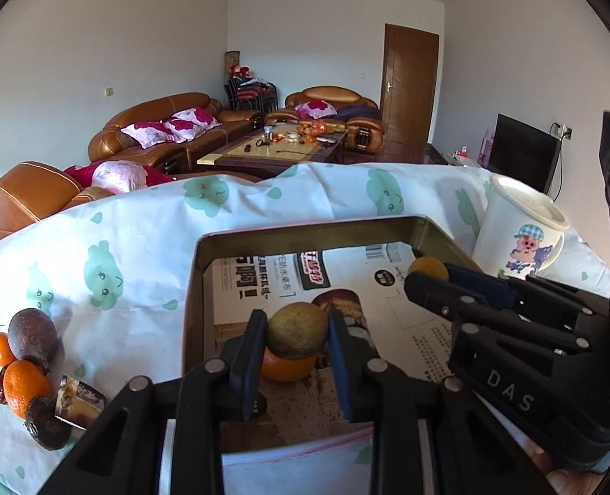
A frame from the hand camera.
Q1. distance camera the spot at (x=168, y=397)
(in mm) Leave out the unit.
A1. 61

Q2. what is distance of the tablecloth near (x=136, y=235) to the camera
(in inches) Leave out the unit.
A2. 7.3

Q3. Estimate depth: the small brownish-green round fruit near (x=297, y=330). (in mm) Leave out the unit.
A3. 101

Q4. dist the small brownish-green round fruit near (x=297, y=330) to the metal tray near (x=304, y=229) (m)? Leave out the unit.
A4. 0.109

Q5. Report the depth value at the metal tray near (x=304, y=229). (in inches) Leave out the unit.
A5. 7.8

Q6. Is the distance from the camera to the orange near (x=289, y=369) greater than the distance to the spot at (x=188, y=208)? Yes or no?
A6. no

